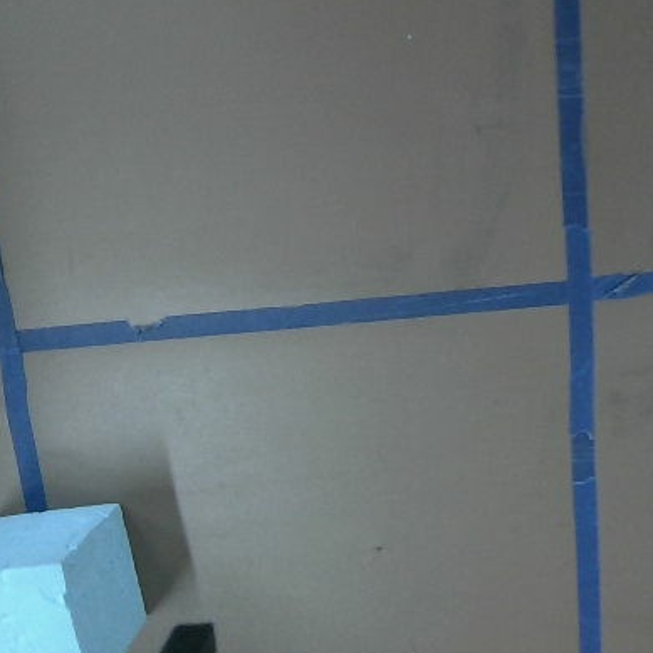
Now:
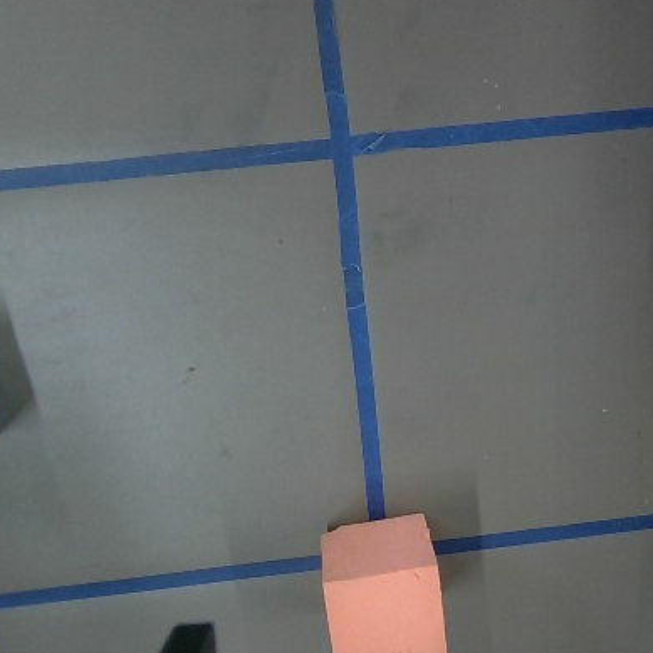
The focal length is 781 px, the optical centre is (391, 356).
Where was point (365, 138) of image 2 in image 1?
[610, 280]
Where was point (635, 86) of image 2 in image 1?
out of view
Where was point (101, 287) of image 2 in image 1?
[281, 451]
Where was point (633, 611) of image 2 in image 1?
out of view
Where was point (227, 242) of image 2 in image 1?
[432, 401]
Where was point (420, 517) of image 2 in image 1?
out of view
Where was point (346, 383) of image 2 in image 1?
[567, 573]
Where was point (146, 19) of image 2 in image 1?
[355, 143]
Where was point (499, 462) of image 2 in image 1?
out of view
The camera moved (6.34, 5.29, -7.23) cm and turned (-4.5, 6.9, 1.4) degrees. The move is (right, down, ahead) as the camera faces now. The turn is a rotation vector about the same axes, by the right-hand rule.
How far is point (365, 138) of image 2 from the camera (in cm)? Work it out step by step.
In image 1: (610, 280)
Lens distortion: small
Without the rotation = (610, 280) rotated by (4.5, -6.9, -1.4) degrees = (511, 216)
Shift in x = 511 - 365 = 146 px
Pixels from centre = 511 - 391 = 120 px
Depth = (focal length * move right - pixels from centre * move ahead) / shift = (781 * 6.34 - 120 * (-7.23)) / 146 = (4951.54 - (-867.6)) / 146 = 5819.14 / 146 = 39.9 cm
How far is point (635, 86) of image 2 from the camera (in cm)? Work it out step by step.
In image 1: out of view, so can't triangulate
Estimated depth ≈ 40.2 cm
